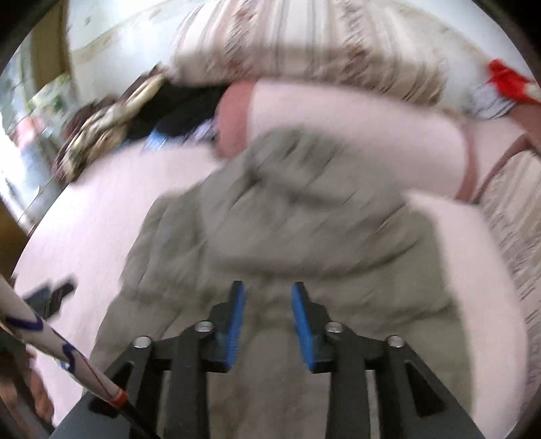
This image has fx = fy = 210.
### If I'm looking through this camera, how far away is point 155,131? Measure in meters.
The depth is 0.494 m.

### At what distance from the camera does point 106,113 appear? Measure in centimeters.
Roughly 41.0 cm.

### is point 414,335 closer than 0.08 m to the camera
nope

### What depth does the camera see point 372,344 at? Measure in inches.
The camera is 2.7 in from point 372,344.

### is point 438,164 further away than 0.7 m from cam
nope

